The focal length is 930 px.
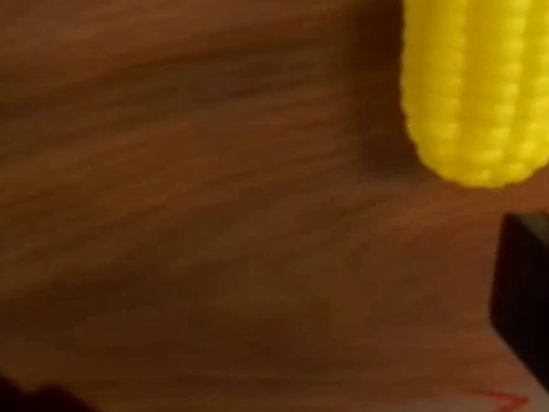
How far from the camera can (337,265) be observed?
0.213 metres

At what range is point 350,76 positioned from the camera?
0.192 metres

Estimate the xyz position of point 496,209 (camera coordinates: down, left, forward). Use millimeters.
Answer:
(0, -47, 215)

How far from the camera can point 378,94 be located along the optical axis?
0.195m

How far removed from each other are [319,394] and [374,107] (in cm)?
7.3

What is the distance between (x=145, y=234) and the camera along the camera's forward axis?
197mm

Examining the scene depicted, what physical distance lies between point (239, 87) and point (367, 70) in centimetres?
2.6

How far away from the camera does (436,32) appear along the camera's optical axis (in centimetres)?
16.8

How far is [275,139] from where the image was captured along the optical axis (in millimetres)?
194

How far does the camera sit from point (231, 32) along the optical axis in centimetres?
18.1

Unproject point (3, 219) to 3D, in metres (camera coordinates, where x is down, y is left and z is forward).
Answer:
(0.003, 0.056, 0.187)

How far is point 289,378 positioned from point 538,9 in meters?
0.104

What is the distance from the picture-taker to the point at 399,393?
0.234m

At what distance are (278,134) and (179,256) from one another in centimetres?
3.4

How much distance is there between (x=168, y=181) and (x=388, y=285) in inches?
2.27

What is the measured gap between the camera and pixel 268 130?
7.60 inches

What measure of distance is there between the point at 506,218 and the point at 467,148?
14 millimetres

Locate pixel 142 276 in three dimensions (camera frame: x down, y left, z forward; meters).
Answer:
(0.015, 0.029, 0.202)
